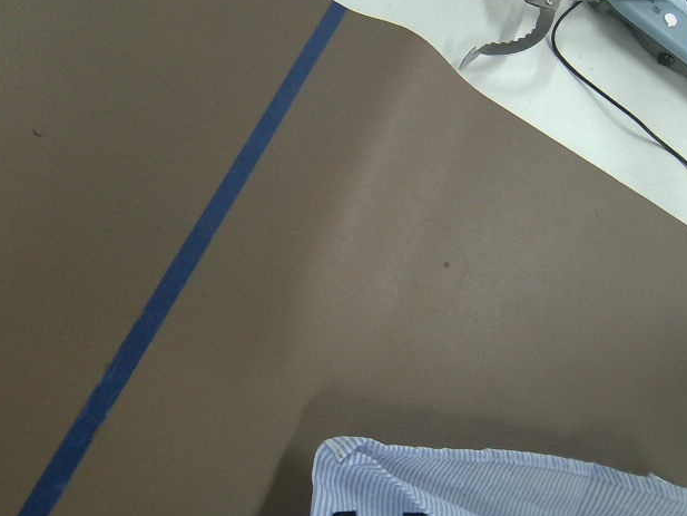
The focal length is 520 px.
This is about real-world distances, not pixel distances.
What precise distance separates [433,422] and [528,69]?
371 millimetres

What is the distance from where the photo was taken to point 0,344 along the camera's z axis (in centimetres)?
20.8

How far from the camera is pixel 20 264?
8.58 inches

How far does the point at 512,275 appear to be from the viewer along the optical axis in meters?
0.294

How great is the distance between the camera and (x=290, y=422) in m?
0.234

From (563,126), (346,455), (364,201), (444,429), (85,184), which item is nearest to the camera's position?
(346,455)

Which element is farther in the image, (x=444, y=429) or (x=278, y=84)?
(x=278, y=84)

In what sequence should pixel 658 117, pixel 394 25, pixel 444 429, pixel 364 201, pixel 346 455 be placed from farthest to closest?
pixel 658 117 > pixel 394 25 > pixel 364 201 > pixel 444 429 > pixel 346 455

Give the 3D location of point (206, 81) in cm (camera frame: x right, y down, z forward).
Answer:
(-7.0, -9.0, 26.7)

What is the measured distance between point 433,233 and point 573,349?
0.343 feet

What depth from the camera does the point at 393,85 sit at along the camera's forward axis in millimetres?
303

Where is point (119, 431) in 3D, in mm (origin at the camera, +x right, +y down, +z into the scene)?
(-92, 71, 212)

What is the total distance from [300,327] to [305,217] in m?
0.056

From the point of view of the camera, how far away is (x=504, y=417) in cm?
26.8

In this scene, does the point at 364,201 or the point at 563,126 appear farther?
the point at 563,126

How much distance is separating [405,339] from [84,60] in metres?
0.208

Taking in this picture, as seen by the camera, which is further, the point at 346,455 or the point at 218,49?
the point at 218,49

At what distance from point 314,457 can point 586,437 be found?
153 mm

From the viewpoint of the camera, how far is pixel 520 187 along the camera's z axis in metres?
0.313

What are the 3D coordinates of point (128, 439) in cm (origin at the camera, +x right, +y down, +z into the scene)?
(-8.8, 7.5, 21.2)

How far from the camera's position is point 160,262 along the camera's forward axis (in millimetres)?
236

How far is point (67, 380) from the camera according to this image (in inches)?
8.32

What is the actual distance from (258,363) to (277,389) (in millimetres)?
15
